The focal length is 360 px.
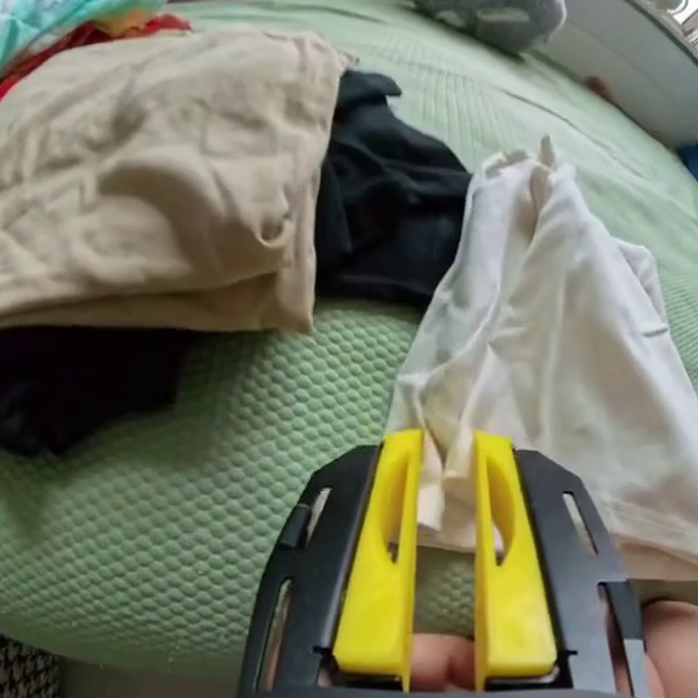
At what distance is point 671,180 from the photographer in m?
0.857

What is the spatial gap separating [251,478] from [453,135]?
423mm

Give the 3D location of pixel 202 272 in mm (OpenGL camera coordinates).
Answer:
(-66, 37, -164)

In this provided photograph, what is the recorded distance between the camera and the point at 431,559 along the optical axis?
0.184 meters

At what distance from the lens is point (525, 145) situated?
46.1cm

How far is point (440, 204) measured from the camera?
0.989 feet

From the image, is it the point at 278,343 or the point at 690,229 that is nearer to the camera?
the point at 278,343

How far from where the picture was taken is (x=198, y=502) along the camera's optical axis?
18.1 centimetres

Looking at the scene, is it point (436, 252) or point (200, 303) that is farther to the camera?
point (436, 252)

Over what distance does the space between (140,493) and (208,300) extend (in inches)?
4.19

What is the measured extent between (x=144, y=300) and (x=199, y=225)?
0.042 metres

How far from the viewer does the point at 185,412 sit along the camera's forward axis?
0.666ft

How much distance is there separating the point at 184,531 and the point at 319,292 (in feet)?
0.548

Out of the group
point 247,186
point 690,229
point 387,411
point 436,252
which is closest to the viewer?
point 247,186

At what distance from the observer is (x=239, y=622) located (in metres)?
0.163

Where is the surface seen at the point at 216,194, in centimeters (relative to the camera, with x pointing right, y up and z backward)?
(-6.1, 7.0, -15.9)

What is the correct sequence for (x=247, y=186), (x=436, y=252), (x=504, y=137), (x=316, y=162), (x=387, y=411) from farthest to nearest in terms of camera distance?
(x=504, y=137), (x=436, y=252), (x=387, y=411), (x=316, y=162), (x=247, y=186)

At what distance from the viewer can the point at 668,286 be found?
0.408 metres

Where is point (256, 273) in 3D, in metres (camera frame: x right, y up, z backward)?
(-0.042, 0.035, -0.168)

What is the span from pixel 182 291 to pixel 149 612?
0.547 feet

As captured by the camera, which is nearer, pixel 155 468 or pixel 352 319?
pixel 155 468

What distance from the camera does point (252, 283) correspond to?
179 mm
